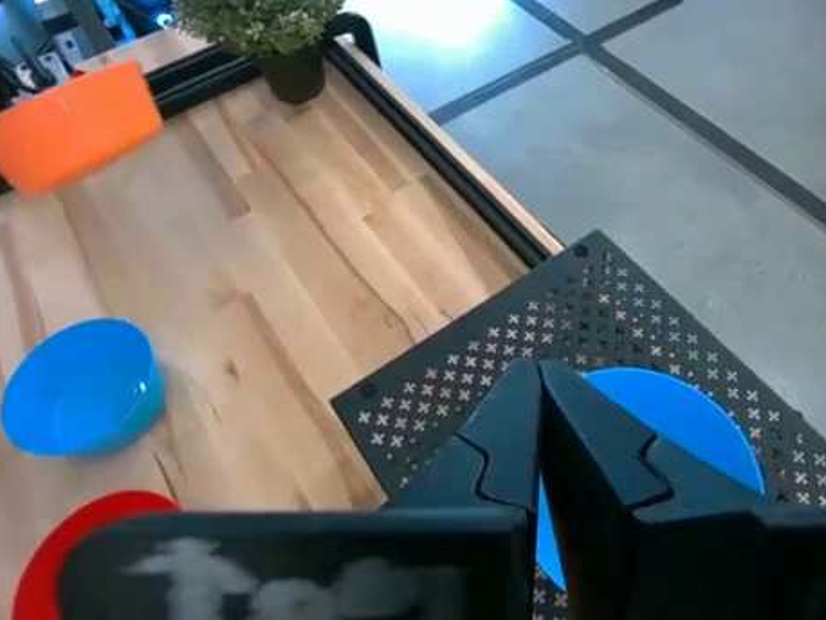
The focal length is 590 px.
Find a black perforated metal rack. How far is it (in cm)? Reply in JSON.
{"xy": [587, 312], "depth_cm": 37.9}
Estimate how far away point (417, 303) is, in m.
0.548
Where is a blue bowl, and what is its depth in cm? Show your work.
Location: (82, 406)
Edges: (6, 387), (163, 387)
Size in the image = 163 - 6 = 157 px
True size ≈ 12.2 cm
Distance from the camera = focal length · true size / size in the image = 590 · 12.2 / 157 = 45.8 cm
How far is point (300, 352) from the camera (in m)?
0.526
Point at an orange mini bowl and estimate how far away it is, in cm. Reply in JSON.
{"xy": [69, 130], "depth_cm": 34.8}
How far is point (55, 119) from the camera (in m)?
0.342
